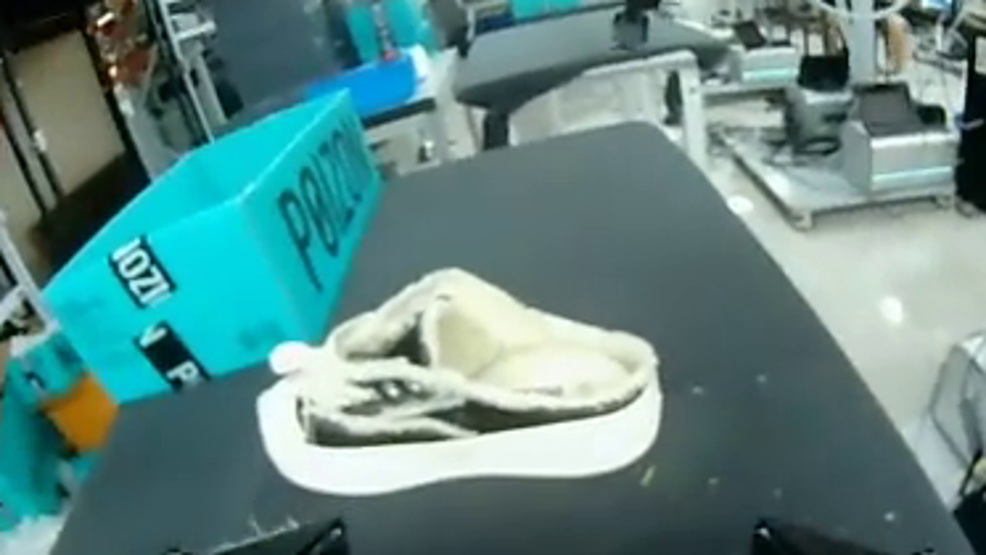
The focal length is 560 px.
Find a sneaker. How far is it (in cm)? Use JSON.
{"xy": [445, 384], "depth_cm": 27.0}
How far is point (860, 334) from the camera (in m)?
1.331
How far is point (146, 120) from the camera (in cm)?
257.0
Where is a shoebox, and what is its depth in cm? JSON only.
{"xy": [223, 265], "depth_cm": 41.0}
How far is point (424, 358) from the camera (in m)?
0.291
